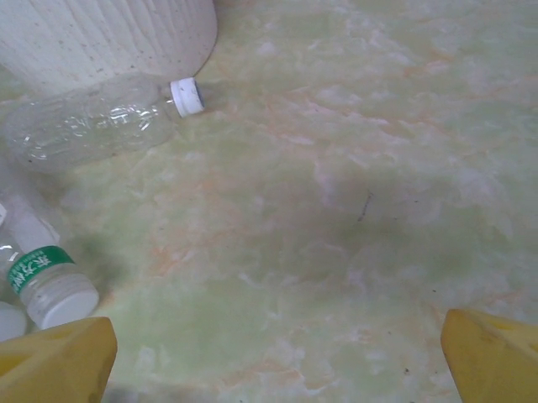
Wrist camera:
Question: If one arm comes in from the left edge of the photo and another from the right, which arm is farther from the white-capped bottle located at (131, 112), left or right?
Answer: Right.

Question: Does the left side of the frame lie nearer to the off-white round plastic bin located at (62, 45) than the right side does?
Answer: Yes.

